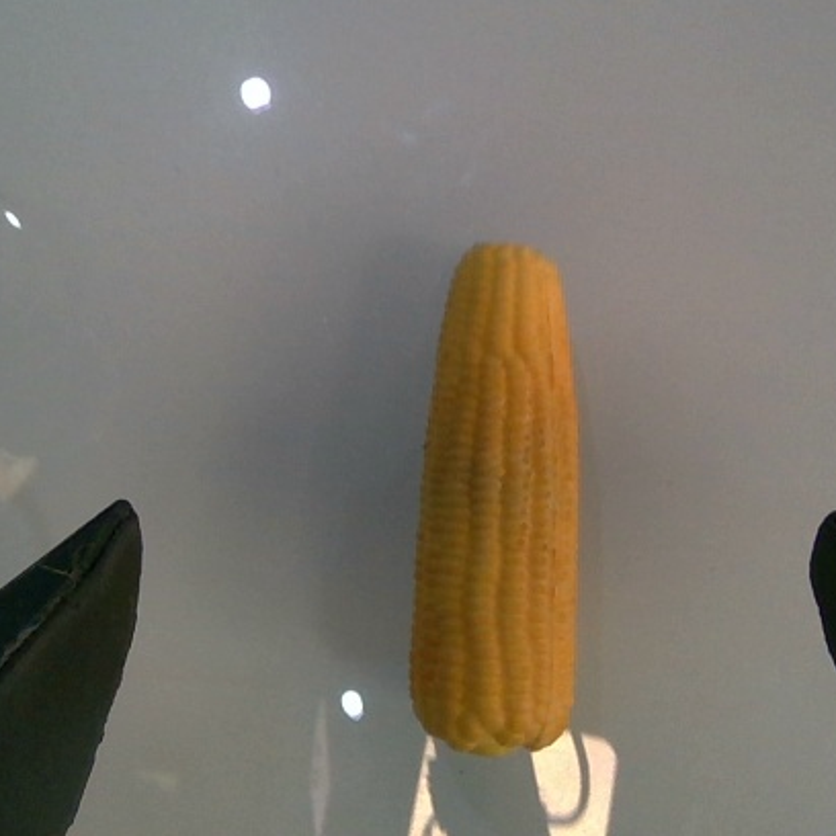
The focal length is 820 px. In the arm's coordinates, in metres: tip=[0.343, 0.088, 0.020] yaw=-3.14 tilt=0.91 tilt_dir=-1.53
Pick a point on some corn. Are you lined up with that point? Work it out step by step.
Corn: at (500, 498)
Going straight down, the gripper lands at: (453, 620)
Error right in the picture: about 0.014 m
Error up in the picture: about 0.033 m
Picture right, in the arm's axes = (cos(yaw), sin(yaw)) = (cos(-3.14), sin(-3.14)) = (-1.000, -0.002)
Picture up, in the arm's axes = (-sin(yaw), cos(yaw)) = (0.002, -1.000)
Move = error right * picture right + error up * picture up = 0.014 * (-1.000, -0.002) + 0.033 * (0.002, -1.000) = (-0.014, -0.033) m
New position = tip + move = (0.343, 0.088) + (-0.014, -0.033) = (0.329, 0.055) m
Distance to move = sqrt((-0.014)^2 + (-0.033)^2) = 0.036 m
Lined up (within 0.02 m)? 0.036 >= 0.02, so no
